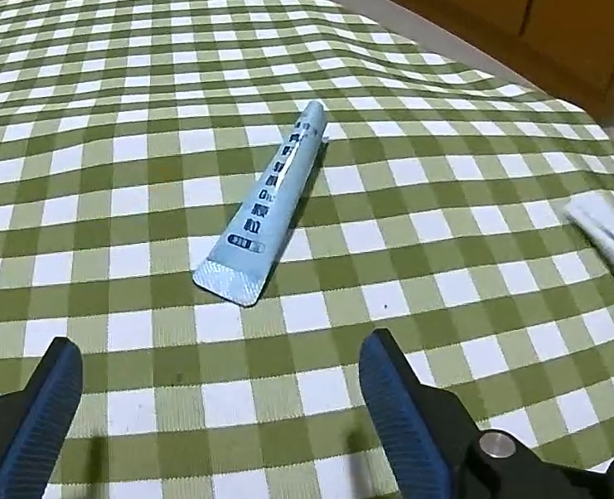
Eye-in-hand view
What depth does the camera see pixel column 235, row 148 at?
20.9 centimetres.
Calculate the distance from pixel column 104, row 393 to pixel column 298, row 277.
7.6 centimetres.
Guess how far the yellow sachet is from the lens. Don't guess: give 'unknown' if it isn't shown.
unknown
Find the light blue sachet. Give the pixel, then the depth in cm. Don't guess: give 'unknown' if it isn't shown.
column 269, row 211, 18.1 centimetres
